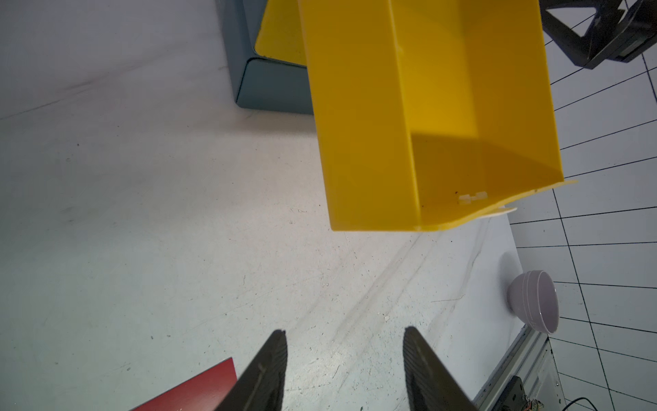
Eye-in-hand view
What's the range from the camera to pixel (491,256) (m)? 0.498 m
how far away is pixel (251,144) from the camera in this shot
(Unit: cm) 24.5 cm
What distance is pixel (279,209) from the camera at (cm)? 25.0 cm
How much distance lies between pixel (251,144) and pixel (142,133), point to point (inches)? 3.5 in
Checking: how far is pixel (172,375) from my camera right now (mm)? 179 mm
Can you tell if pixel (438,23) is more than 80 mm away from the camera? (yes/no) yes
